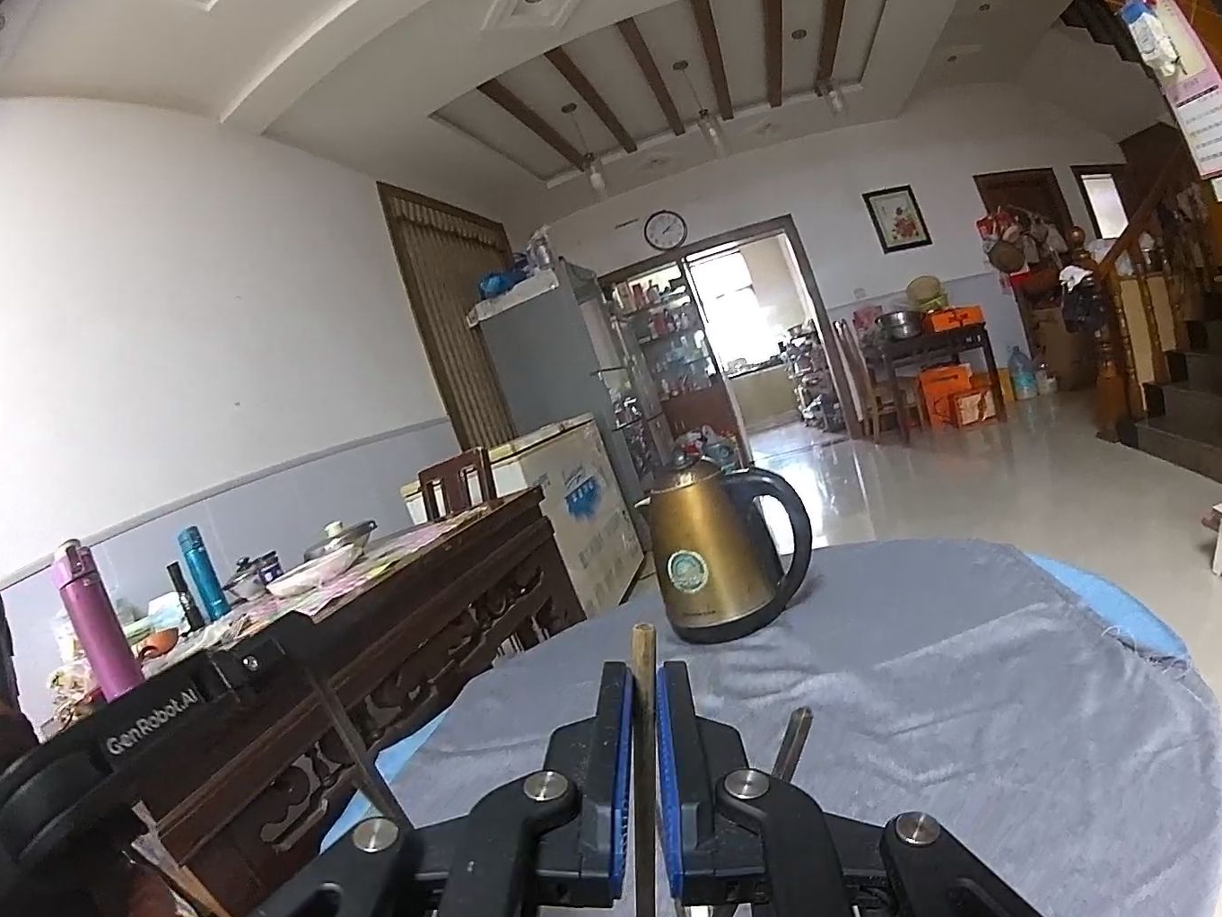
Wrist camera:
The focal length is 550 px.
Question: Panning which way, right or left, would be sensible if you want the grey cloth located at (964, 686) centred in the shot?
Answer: right

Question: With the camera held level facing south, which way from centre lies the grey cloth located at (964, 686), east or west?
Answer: west

